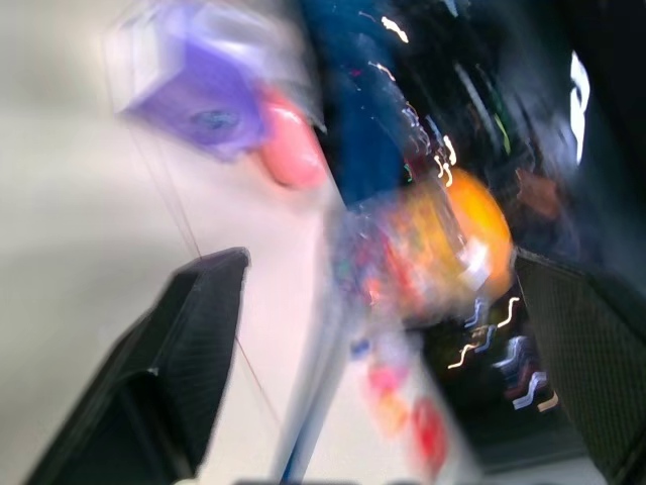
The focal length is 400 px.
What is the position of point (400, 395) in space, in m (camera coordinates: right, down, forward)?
(0.117, 0.217, 0.563)

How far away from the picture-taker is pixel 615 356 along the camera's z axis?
0.068 meters

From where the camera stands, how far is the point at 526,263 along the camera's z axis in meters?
0.097

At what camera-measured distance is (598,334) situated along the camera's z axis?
7.2 cm

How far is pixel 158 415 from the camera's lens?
0.208 feet

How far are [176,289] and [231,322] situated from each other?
21mm

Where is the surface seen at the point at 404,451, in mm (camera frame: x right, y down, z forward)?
(112, 270, 512)

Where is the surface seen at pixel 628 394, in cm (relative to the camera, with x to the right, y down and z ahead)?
(5.1, 2.5, 6.5)

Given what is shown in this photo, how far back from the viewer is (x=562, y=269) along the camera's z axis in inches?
3.30

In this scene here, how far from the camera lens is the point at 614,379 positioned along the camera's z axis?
0.068 metres

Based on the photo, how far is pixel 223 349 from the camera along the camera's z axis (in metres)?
0.085

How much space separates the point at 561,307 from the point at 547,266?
0.40 inches

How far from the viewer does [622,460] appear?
0.068 m

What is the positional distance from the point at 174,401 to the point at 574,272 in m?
0.080

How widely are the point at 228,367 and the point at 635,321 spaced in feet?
0.255

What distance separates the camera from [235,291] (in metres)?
0.094

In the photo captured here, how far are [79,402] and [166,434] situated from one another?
15mm

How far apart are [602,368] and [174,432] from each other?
7.6cm
